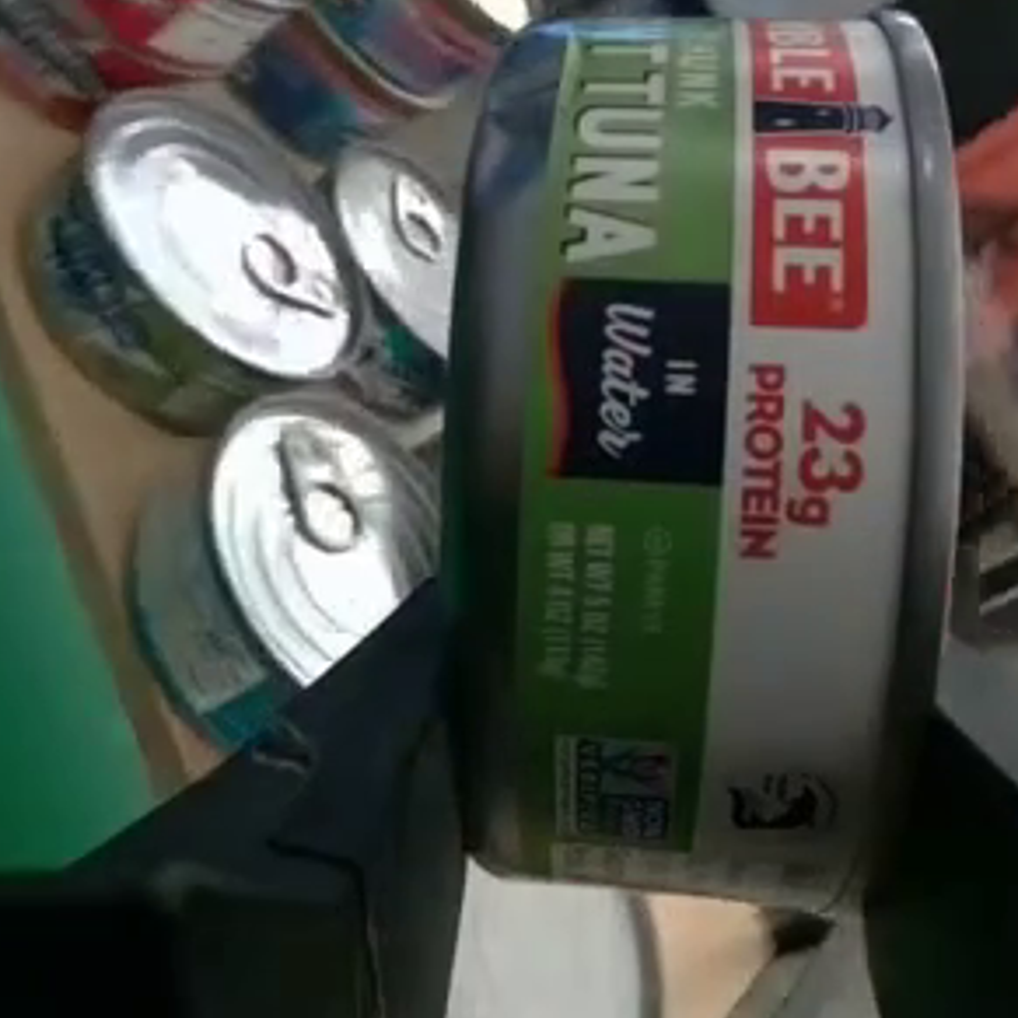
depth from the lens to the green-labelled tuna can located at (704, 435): 75 mm
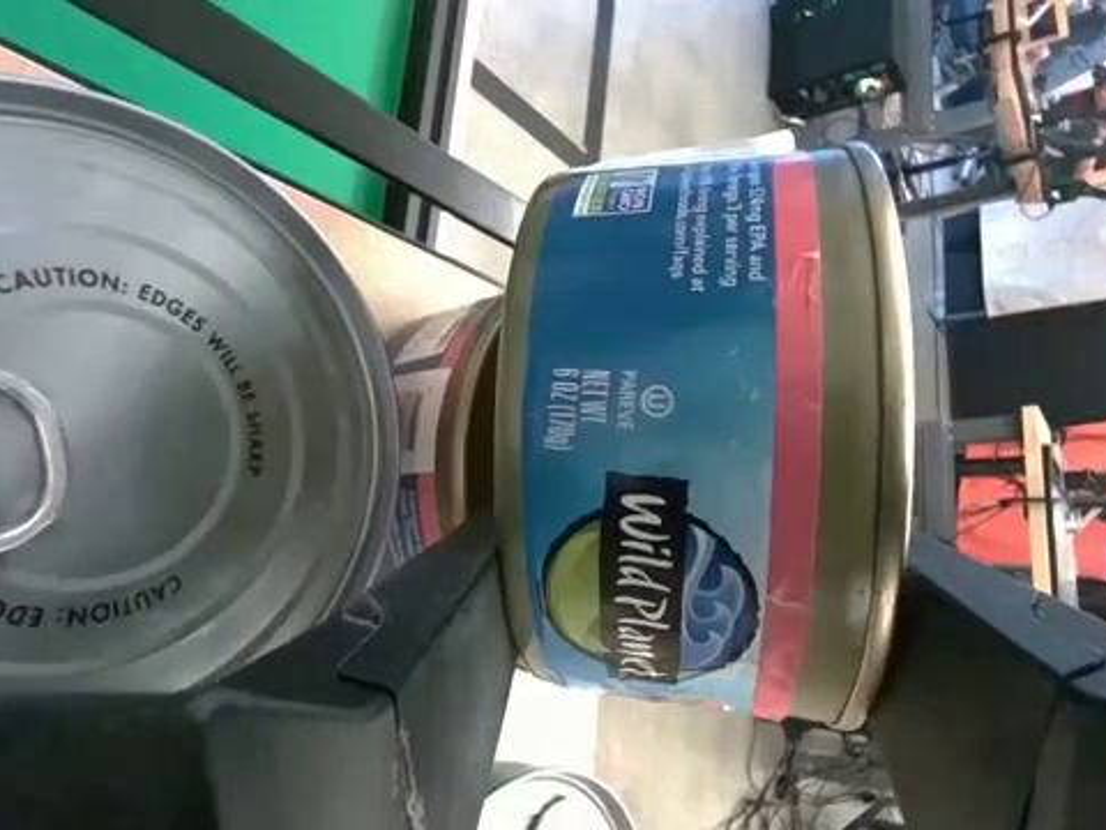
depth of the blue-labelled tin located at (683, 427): 82 mm
